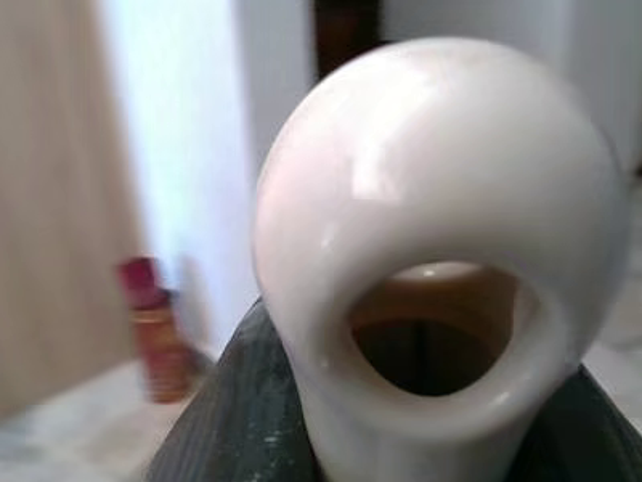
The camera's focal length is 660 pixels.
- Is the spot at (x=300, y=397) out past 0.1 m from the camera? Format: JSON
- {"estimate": false}
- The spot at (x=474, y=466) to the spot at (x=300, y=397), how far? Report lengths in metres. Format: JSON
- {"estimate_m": 0.017}
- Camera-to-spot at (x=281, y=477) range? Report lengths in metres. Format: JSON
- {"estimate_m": 0.060}
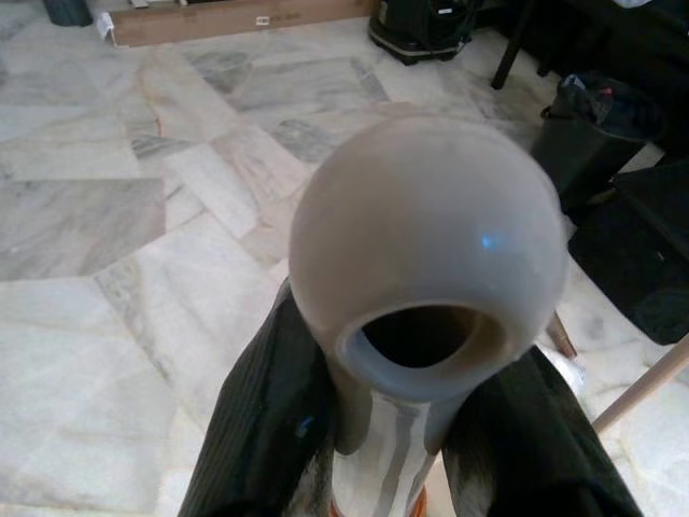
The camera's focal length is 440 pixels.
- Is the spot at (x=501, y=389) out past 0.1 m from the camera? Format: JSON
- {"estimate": false}
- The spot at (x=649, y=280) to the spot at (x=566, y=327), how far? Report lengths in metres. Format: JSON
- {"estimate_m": 0.219}
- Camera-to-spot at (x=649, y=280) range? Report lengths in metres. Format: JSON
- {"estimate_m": 1.033}
